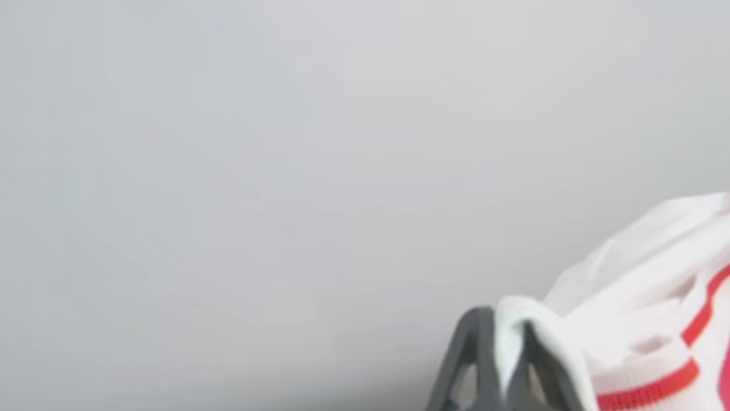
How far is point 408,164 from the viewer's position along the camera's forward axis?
1.187 feet

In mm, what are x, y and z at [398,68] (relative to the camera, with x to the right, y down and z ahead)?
(18, -72, 328)

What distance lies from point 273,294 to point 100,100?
146mm

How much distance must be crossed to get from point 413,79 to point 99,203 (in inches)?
6.55

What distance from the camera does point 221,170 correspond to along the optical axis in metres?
0.336

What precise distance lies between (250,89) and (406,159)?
9.4cm

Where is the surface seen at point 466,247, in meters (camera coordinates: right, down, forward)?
(0.068, 0.029, 0.413)

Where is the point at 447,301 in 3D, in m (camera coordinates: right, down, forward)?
(0.058, 0.069, 0.435)

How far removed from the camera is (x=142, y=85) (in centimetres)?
30.2

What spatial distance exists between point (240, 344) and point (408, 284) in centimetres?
11.1

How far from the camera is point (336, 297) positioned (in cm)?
40.5

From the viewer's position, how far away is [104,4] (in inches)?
11.00

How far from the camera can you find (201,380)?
41.1 centimetres

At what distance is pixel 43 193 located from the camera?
0.320 metres

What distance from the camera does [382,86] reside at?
1.089ft

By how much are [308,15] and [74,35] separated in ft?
0.314

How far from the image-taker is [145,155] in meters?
0.322
